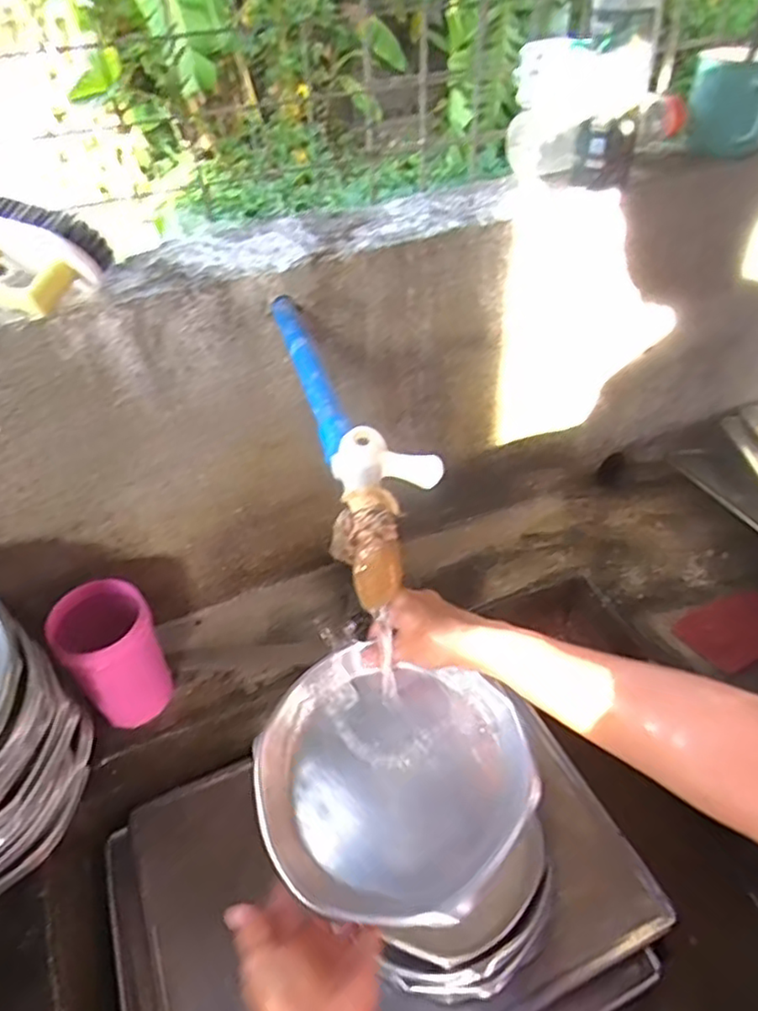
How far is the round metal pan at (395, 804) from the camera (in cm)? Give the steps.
Edge pixels: (253, 786), (540, 786)
Actual size ≈ 21.5 cm
Apparent size = 540 − 253 = 287 px
Focal length ≈ 650 px
Distance from the camera = focal length × actual size / apparent size = 650 × 21.5 / 287 = 48.7 cm
